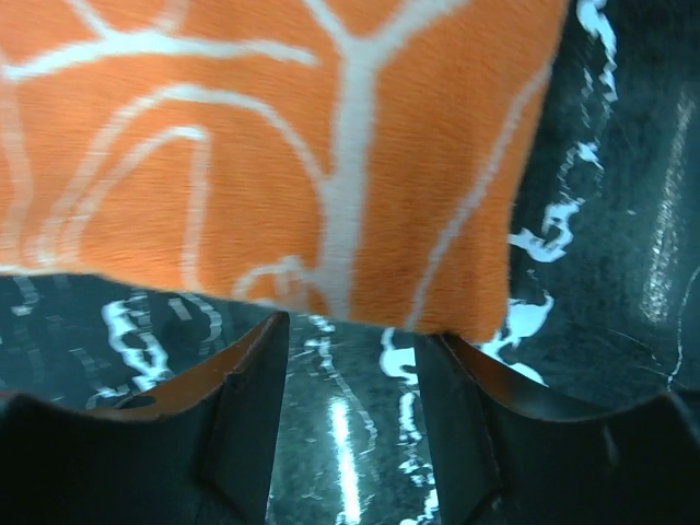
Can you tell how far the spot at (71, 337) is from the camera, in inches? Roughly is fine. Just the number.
8

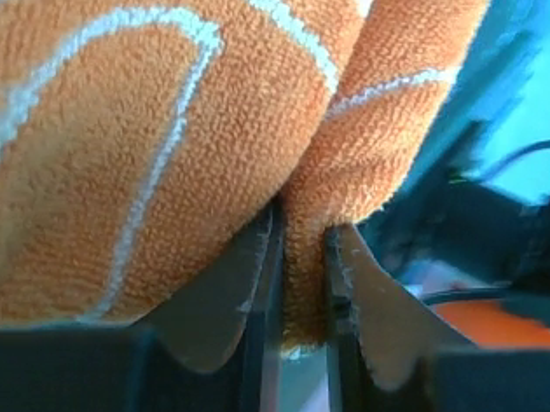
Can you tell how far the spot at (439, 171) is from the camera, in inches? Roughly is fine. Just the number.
18

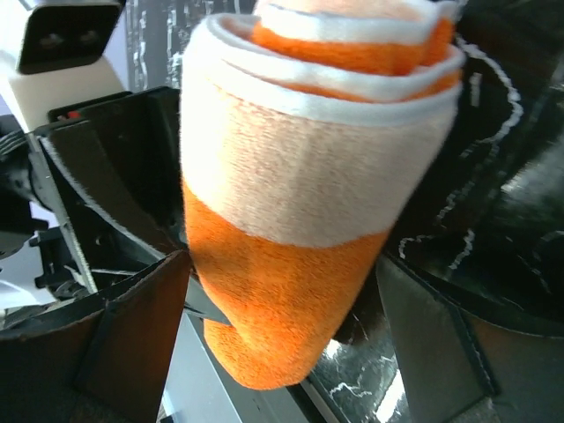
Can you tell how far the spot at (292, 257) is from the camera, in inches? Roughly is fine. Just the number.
5

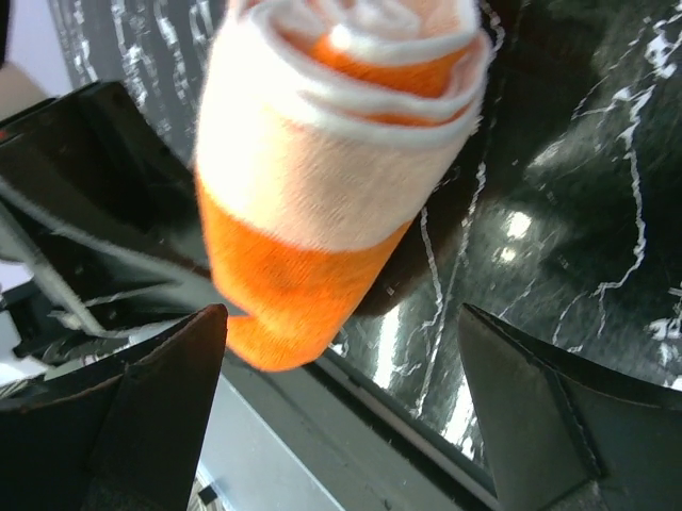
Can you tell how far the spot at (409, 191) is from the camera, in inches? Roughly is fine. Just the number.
5

